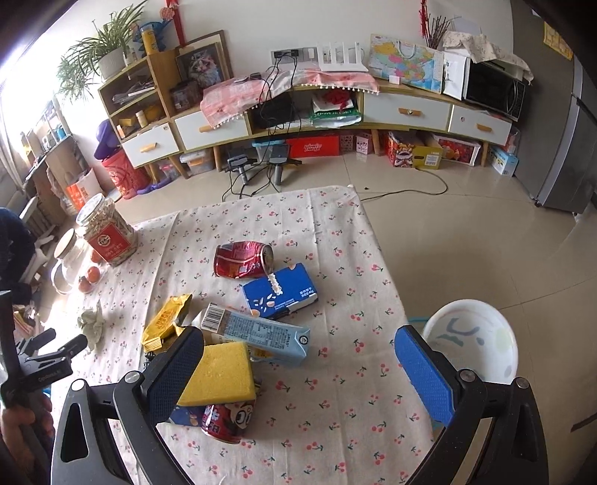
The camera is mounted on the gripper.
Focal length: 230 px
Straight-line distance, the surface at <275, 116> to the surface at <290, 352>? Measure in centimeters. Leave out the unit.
103.7
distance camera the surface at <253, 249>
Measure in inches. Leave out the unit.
13.1
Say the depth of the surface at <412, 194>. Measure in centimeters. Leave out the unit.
90.3
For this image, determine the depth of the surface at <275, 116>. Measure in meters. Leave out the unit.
0.912
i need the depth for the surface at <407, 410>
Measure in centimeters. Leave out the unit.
21.6
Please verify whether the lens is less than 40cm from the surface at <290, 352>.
Yes
